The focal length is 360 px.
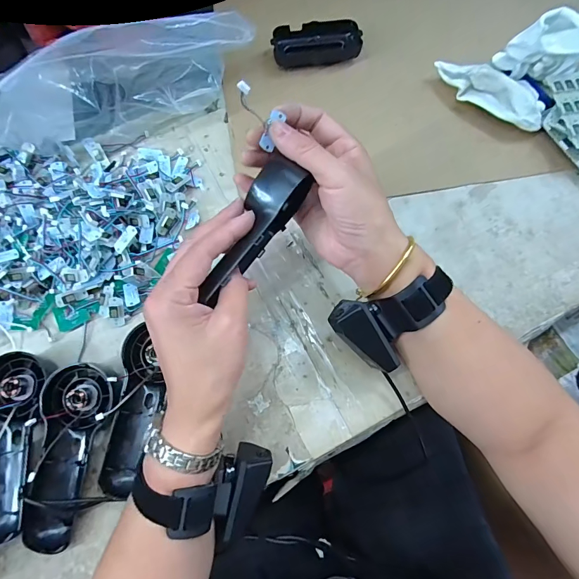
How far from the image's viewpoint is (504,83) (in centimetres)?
41.1

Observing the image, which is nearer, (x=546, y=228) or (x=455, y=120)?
(x=546, y=228)

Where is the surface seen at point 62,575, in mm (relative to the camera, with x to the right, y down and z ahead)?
(-189, 239, 302)

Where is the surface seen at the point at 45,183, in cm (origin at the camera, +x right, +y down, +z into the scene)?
(-27.8, -12.1, 41.2)

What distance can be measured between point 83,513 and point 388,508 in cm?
31.0

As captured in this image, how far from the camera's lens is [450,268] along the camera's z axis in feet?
1.271

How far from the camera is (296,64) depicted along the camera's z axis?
474 mm

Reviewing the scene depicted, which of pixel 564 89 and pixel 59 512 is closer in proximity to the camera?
pixel 59 512

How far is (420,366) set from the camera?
317 millimetres

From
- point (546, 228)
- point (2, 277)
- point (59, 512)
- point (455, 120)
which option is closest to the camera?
point (59, 512)

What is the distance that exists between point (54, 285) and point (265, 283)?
0.697 ft

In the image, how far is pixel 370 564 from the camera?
1.315 ft

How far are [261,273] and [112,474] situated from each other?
9.00 inches

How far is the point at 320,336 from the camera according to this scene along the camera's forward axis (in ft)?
1.189

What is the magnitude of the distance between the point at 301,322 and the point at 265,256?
0.269 feet

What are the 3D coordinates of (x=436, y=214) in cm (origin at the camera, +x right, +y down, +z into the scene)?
(16.5, -8.4, 40.5)

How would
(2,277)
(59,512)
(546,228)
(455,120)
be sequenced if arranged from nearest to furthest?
(59,512) < (2,277) < (546,228) < (455,120)

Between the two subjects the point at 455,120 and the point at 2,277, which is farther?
the point at 455,120

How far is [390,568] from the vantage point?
1.283 ft

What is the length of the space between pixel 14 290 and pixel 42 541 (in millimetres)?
232

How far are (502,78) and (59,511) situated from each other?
621 mm

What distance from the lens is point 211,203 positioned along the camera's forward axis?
1.355 ft

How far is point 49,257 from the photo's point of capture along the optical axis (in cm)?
37.2
